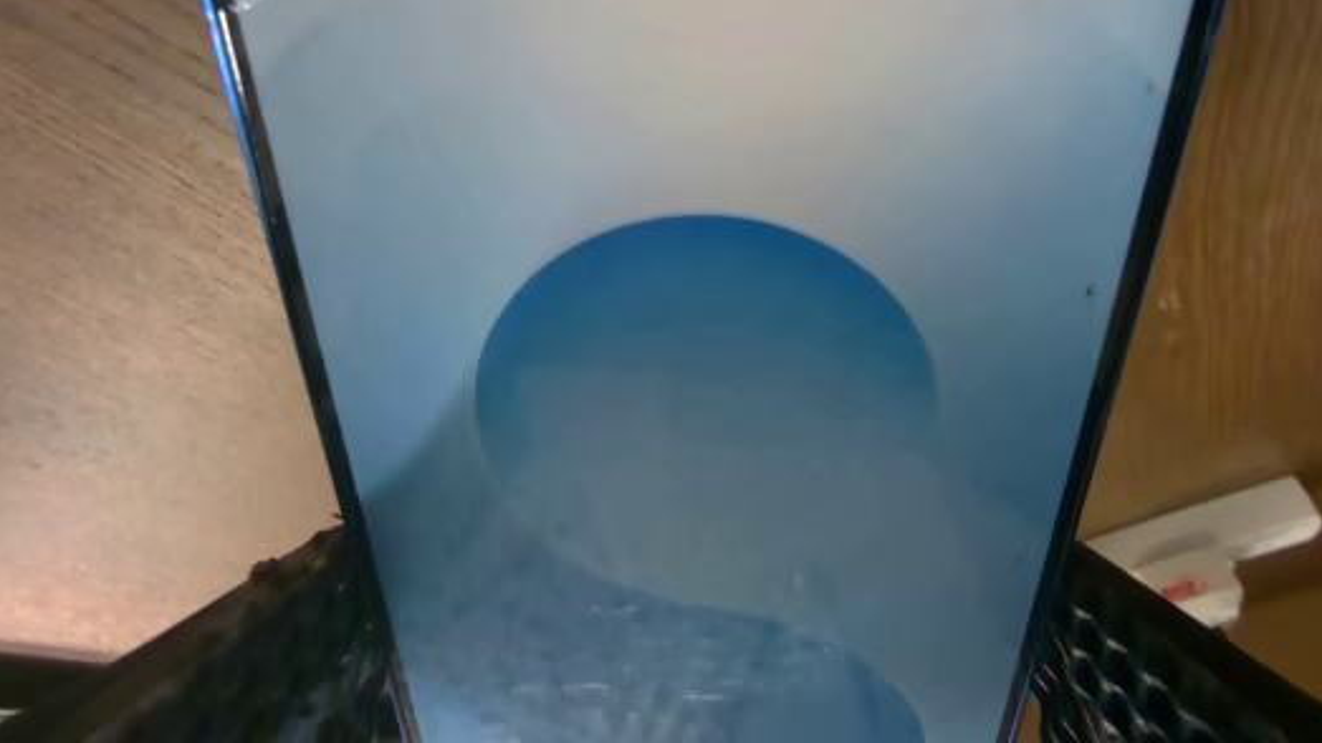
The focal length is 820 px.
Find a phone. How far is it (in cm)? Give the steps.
Location: (714, 109)
Endpoints: (284, 291), (1141, 291)
Size in pixels = 1141 − 284 = 857 px
True size ≈ 7.8 cm
Distance = focal length × true size ÷ size in pixels = 820 × 7.8 ÷ 857 = 7.5 cm
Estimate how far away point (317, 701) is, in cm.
8.1
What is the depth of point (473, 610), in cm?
9.1
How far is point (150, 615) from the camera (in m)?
0.336
